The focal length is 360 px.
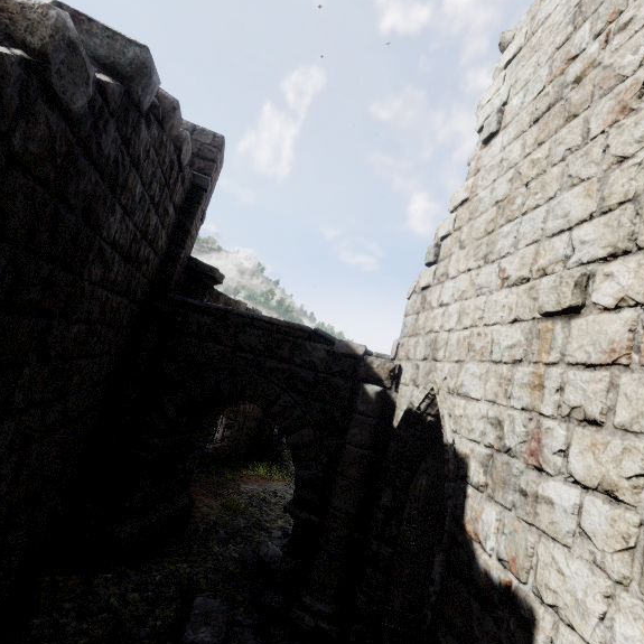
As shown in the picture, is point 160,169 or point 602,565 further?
point 160,169

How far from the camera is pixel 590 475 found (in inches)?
94.1

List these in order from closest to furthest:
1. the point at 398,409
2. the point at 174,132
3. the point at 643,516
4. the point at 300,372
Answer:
the point at 643,516
the point at 174,132
the point at 398,409
the point at 300,372

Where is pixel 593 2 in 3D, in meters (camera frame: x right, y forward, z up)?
(2.86, 3.77, 3.37)

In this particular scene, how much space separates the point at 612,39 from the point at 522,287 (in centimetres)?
239

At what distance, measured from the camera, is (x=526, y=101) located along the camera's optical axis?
455 cm

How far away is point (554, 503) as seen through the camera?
260 cm

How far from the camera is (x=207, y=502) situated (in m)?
10.5

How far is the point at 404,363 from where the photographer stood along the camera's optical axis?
20.3ft

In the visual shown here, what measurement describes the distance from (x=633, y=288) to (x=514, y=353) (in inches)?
46.1

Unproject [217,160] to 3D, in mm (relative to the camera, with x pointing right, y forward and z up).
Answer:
(-2309, 7862, 3569)

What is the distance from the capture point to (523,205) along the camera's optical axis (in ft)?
13.1

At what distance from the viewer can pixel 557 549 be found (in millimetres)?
2483

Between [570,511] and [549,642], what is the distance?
2.71ft

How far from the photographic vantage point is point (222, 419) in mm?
15152

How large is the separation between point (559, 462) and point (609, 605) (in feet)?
2.73

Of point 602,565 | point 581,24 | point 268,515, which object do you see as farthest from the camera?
point 268,515

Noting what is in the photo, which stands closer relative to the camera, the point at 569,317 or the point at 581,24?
the point at 569,317

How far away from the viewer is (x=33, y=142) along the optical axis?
229cm

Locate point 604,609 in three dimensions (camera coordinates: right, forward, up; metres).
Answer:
(1.62, 2.10, -1.66)

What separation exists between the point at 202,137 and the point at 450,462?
7.74 m

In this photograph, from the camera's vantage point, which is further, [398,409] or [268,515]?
[268,515]

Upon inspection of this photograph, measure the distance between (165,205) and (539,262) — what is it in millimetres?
5562
